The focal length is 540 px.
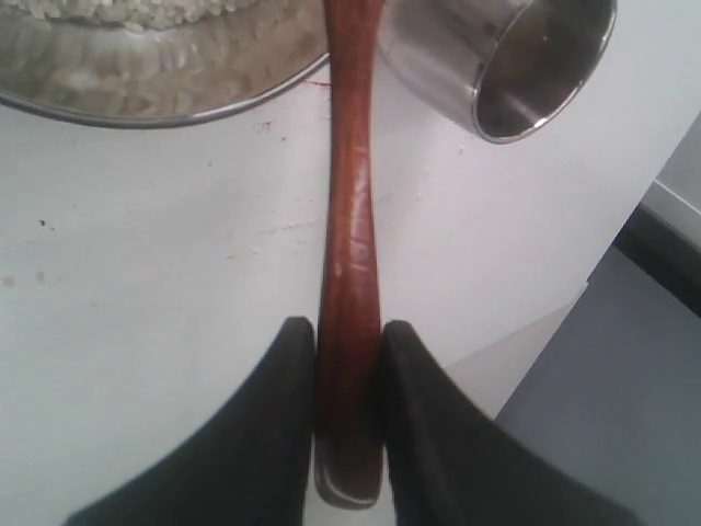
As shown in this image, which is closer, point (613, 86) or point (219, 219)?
point (219, 219)

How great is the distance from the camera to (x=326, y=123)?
274mm

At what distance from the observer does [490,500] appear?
61mm

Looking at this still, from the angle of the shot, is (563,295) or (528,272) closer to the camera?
(528,272)

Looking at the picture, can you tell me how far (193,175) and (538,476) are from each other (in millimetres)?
215

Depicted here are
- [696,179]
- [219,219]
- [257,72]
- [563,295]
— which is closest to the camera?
[257,72]

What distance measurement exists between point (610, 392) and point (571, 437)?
0.129 m

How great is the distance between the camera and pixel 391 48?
0.228m

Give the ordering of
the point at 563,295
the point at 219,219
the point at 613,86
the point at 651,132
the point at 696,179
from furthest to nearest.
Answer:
the point at 696,179
the point at 563,295
the point at 651,132
the point at 613,86
the point at 219,219

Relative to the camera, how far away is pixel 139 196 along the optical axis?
0.241 metres

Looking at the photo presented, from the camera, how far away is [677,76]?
0.456 meters

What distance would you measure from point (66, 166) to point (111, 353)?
0.397ft

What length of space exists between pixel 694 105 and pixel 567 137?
0.190 metres

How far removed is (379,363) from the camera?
112 mm

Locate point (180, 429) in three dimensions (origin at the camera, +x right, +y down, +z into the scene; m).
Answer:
(-0.116, 0.131, 0.374)

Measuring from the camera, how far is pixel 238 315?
0.333 meters

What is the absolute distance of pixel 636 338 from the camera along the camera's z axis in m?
1.040

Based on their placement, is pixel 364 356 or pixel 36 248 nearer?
pixel 364 356

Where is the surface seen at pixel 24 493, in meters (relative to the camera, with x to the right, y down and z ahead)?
(-0.194, 0.152, 0.325)

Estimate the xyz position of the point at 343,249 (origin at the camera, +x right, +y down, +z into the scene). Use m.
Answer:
(-0.001, 0.002, 0.109)

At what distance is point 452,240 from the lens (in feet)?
1.385

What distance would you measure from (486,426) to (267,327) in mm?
291

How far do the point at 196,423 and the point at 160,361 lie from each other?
0.086 meters
